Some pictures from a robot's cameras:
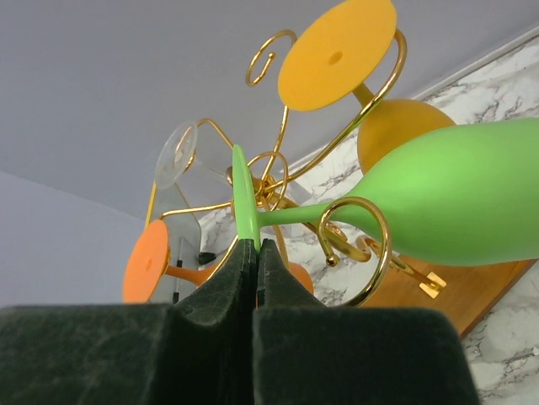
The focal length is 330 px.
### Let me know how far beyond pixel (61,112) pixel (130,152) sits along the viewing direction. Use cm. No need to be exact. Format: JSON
{"answer_cm": 10}

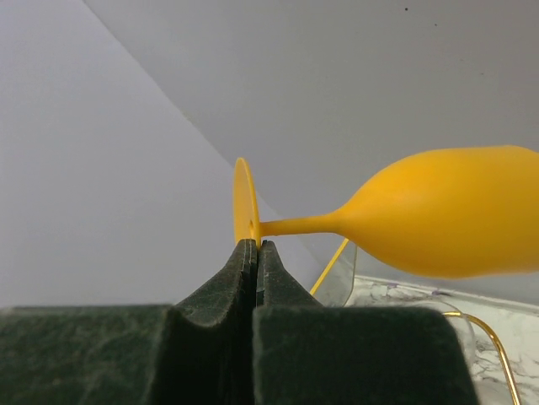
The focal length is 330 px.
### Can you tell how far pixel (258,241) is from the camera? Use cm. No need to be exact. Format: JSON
{"answer_cm": 14}

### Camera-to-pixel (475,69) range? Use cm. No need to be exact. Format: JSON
{"answer_cm": 31}

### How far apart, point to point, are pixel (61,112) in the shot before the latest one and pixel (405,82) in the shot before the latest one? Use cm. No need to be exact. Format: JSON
{"answer_cm": 61}

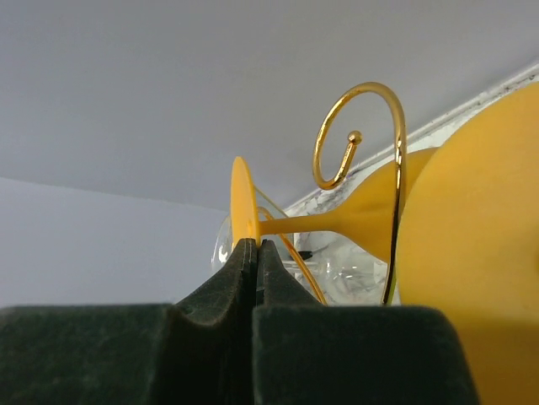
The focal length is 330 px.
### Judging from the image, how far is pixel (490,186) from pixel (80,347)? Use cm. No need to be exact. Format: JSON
{"answer_cm": 8}

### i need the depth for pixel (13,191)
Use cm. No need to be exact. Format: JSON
{"answer_cm": 69}

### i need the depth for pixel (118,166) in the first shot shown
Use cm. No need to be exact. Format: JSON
{"answer_cm": 73}

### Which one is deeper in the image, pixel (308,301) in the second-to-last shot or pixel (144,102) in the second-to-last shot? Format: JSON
{"answer": "pixel (144,102) in the second-to-last shot"}

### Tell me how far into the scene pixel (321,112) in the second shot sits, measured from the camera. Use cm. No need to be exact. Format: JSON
{"answer_cm": 48}

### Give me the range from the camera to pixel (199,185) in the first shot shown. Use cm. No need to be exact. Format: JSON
{"answer_cm": 81}

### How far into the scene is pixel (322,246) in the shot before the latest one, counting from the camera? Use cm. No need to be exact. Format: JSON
{"answer_cm": 86}

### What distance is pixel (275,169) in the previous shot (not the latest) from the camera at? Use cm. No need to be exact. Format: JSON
{"answer_cm": 70}

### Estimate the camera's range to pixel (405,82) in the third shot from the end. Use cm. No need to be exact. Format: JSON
{"answer_cm": 55}

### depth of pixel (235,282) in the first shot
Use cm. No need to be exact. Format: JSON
{"answer_cm": 9}

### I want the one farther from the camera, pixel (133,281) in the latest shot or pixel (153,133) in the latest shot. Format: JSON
{"answer": "pixel (133,281) in the latest shot"}

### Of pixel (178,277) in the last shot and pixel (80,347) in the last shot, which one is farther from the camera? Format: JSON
{"answer": "pixel (178,277) in the last shot"}

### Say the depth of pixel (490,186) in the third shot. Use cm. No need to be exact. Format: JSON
{"answer_cm": 7}

